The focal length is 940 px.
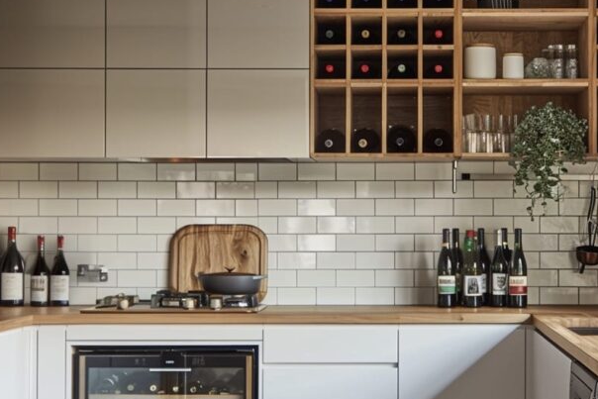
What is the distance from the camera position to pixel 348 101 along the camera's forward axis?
418cm

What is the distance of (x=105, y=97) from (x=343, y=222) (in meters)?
1.27

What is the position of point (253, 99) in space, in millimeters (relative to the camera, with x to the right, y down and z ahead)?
(-200, -442, 4152)

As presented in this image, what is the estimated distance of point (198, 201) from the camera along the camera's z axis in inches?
178

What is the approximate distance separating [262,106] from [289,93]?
131mm

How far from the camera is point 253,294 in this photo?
13.8 ft

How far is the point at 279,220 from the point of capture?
451cm

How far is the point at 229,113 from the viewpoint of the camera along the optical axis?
4.15 metres

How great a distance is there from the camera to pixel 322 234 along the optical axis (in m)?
4.52

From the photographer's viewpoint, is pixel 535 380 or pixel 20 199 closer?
pixel 535 380

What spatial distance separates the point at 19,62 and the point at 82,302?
1178mm

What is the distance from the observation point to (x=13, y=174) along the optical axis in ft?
14.7

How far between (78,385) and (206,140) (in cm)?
119

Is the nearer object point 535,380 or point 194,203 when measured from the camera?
point 535,380

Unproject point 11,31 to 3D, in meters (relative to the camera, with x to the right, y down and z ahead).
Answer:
(-1.28, -0.75, 4.14)

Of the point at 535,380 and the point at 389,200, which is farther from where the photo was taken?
the point at 389,200

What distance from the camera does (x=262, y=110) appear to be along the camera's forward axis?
415 centimetres

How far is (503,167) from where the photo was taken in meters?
4.55

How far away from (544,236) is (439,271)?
1.93ft

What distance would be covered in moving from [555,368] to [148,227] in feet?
6.84

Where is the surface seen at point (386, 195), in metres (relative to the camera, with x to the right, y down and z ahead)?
(0.42, -0.02, 4.53)
